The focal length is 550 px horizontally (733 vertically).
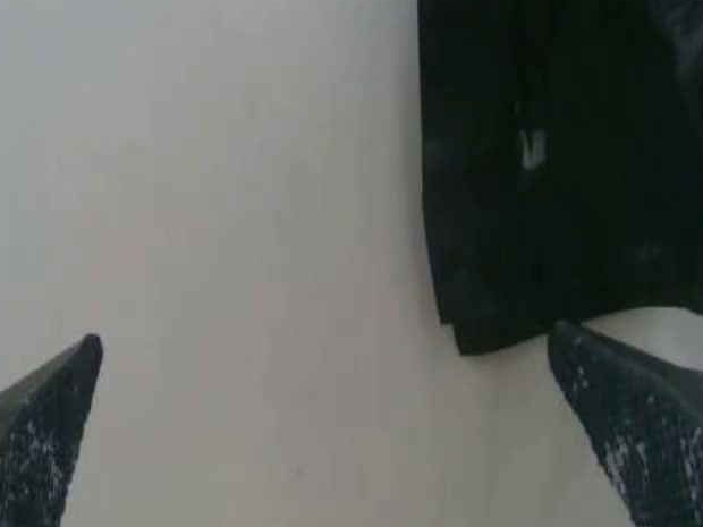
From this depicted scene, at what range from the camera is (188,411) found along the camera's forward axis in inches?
13.39

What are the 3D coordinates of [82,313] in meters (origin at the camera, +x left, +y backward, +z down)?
(0.166, -0.322, 0.023)

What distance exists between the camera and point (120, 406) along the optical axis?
323 millimetres

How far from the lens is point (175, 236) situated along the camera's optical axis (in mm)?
344

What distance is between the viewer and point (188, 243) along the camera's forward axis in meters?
0.34

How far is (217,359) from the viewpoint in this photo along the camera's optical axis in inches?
13.47

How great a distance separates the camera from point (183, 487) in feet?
1.12

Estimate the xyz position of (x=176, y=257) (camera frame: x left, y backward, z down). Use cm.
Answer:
(11.2, -34.3, -0.2)

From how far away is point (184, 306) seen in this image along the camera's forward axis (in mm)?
339

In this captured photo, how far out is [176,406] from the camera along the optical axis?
1.110 ft

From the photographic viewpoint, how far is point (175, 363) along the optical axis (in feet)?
1.11
